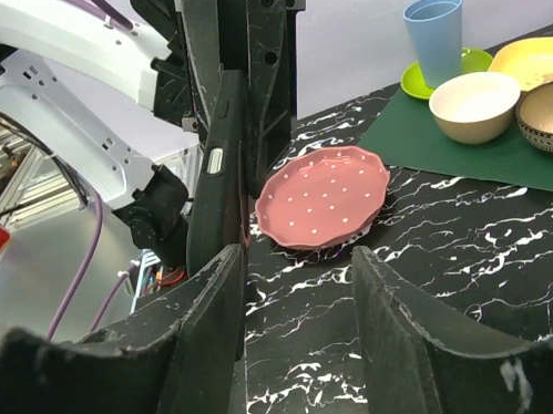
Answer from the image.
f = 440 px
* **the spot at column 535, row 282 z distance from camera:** 422 mm
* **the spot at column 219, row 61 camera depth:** 250 mm
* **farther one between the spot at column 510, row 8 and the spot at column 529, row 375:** the spot at column 510, row 8
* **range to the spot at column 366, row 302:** 117 mm
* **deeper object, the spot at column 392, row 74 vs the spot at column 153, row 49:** the spot at column 392, row 74
